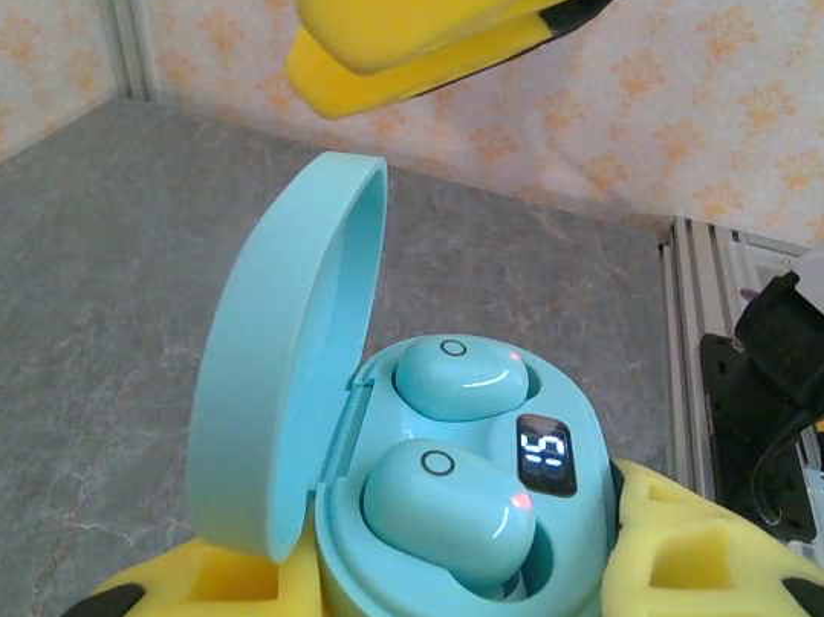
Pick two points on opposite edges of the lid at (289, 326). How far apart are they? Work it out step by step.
Actual size ≈ 4.7 cm
Endpoints: (229, 545), (338, 152)
Size in pixels = √((338 − 229)² + (545 − 152)²) = 408 px
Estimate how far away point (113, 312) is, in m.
0.498
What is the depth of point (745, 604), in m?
0.057
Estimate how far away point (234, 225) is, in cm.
60.7
